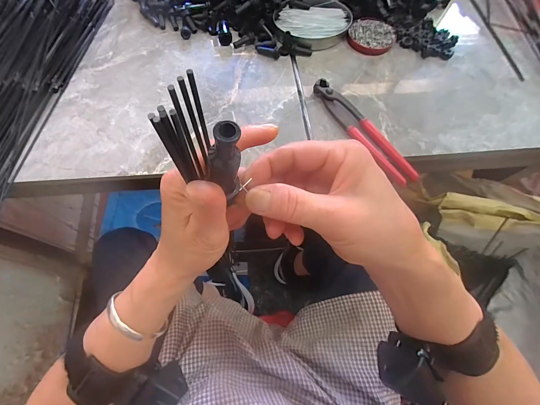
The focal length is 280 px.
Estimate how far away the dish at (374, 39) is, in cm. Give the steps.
Edge pixels: (346, 38), (396, 38)
Actual span across the view ~ 8.8 cm
Apparent span = 396 - 346 = 50 px
Depth = focal length * actual span / apparent span = 280 * 8.8 / 50 = 49.3 cm
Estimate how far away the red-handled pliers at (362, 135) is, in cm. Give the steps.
Edge pixels: (316, 81), (411, 182)
Actual span across the view ~ 20.4 cm
Apparent span = sqrt((411 - 316)**2 + (182 - 81)**2) = 139 px
Depth = focal length * actual span / apparent span = 280 * 20.4 / 139 = 41.1 cm
